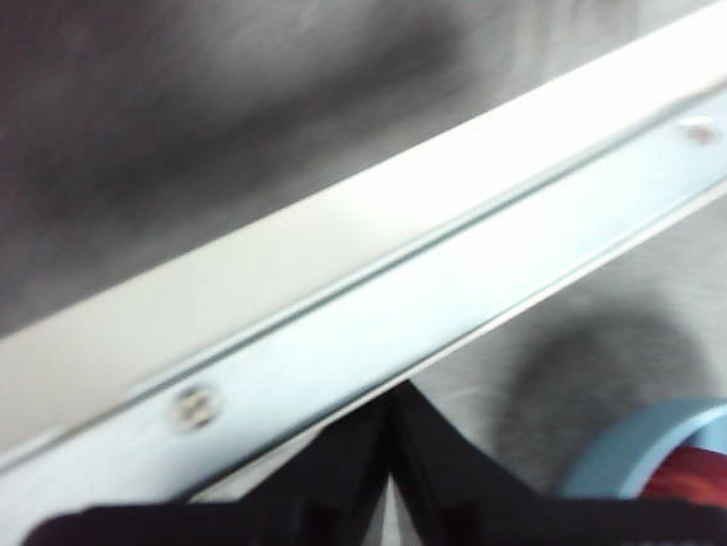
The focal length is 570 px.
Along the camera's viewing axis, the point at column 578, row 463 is 23 centimetres out.
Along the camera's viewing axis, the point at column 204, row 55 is 20 centimetres out.
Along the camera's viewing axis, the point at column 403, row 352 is 11 centimetres out.
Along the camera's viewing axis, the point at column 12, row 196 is 18 centimetres out.
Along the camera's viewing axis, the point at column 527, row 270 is 12 centimetres out.
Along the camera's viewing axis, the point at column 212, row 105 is 20 centimetres out.
